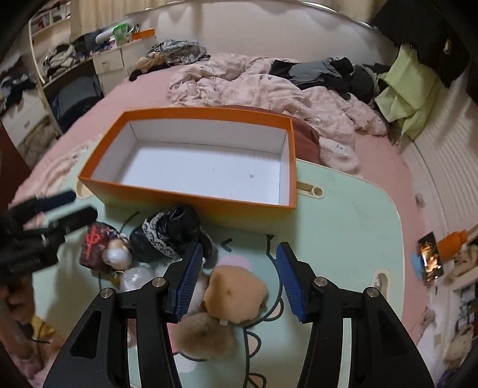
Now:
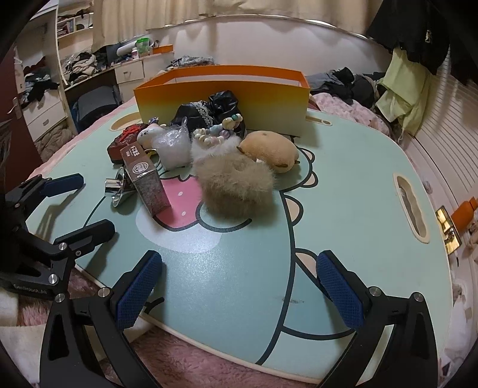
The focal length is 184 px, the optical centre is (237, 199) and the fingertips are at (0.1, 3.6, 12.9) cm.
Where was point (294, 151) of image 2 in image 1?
[262, 295]
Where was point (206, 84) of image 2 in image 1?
[164, 195]
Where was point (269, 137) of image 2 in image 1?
[233, 297]
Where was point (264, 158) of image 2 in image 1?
[226, 320]
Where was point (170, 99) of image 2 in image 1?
[129, 198]
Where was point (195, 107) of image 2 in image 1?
[150, 241]
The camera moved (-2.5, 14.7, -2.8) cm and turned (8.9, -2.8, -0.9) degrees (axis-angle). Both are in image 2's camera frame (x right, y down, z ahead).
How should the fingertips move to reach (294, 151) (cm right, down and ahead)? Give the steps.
Match in image 1: (262, 295)
Lens distortion: too large to triangulate
Estimated depth ≈ 14.6 cm
Right of the camera ≈ 4.8 cm
Down from the camera ≈ -4.0 cm
Offset = (right, down, depth) - fingertips = (4.8, -4.0, 14.6) - (0.1, 3.6, 12.9) = (4.7, -7.6, 1.7) cm
Between the fingers? no
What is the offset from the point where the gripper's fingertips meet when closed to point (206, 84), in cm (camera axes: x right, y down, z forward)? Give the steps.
Match in image 1: (164, 195)
Lens distortion: too large to triangulate
Estimated depth ≈ 17.9 cm
Right of the camera ≈ -3.5 cm
Down from the camera ≈ -13.1 cm
Offset = (right, down, depth) - fingertips = (-3.5, -13.1, 17.9) - (0.1, 3.6, 12.9) = (-3.6, -16.7, 5.0) cm
Between the fingers? no
